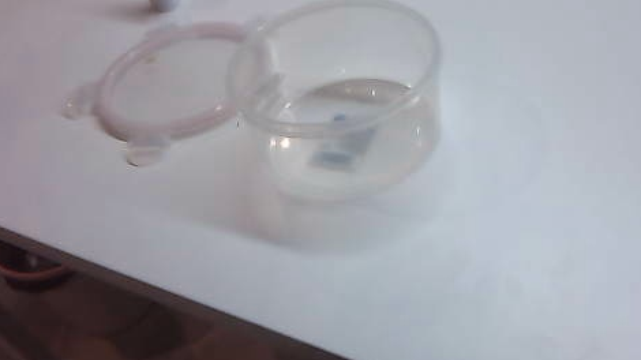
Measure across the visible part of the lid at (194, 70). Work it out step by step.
Physical size: about 17.3 cm
Edges: (113, 135), (251, 26)
Size in the image = sqrt((251 - 113)^2 + (135 - 26)^2) = 176 px
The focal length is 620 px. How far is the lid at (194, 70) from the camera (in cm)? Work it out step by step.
Distance from the camera = focal length * physical size / size in the image = 620 * 17.3 / 176 = 60.9 cm
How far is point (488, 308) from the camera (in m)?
0.366
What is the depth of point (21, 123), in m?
0.569
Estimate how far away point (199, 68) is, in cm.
58.3
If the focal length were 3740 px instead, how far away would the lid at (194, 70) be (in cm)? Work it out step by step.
Distance from the camera = focal length * physical size / size in the image = 3740 * 17.3 / 176 = 367.6 cm
